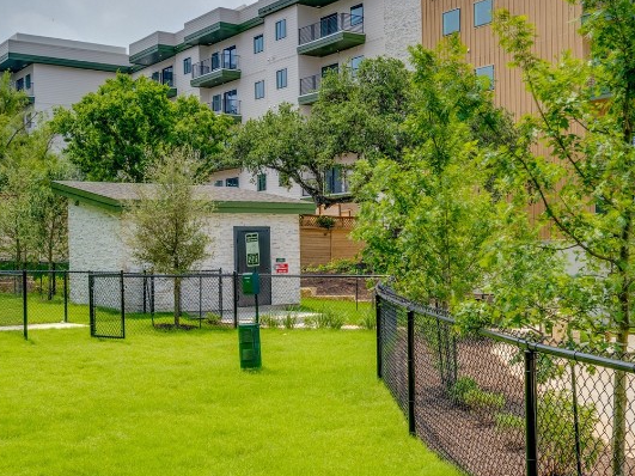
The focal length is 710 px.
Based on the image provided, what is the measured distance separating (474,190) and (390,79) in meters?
20.8

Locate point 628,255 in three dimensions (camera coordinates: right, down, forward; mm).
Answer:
(2092, 124, 4816)

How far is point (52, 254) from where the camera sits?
24.5m

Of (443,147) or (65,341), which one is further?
(65,341)

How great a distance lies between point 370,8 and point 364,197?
101ft

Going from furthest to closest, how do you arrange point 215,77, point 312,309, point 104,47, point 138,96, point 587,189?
point 104,47 > point 215,77 > point 138,96 > point 312,309 > point 587,189

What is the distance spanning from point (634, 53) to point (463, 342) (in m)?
3.68

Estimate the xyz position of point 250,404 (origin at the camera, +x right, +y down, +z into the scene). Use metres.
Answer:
(-0.84, 2.09, 8.76)

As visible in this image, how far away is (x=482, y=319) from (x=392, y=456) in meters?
1.96

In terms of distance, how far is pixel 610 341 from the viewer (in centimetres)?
510

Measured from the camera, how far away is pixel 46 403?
8.65 meters

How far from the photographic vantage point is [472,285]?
384 inches

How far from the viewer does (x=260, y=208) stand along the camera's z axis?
22.2 m

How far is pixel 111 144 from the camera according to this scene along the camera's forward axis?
34700 mm

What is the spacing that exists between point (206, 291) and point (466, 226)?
10.9 meters

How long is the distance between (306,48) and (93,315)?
3047cm

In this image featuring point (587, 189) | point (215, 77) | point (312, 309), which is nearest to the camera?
point (587, 189)

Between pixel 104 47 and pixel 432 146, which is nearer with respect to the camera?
pixel 432 146

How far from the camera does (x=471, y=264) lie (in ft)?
32.2

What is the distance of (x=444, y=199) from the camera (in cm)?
934

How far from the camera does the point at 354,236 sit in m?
10.8

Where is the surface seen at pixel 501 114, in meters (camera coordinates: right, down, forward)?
(1.46, -0.97, 5.70)

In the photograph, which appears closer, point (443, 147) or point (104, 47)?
point (443, 147)
